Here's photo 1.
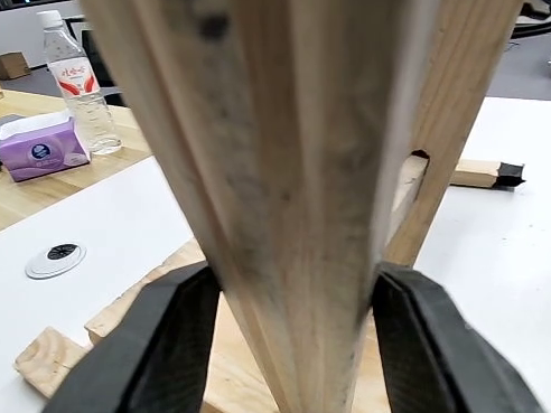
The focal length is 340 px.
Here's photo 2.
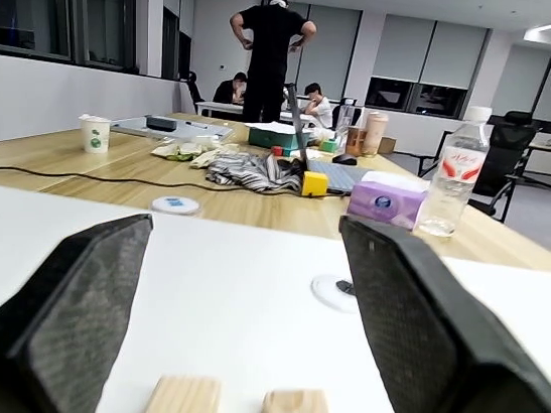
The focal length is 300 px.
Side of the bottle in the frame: right.
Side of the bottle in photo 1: left.
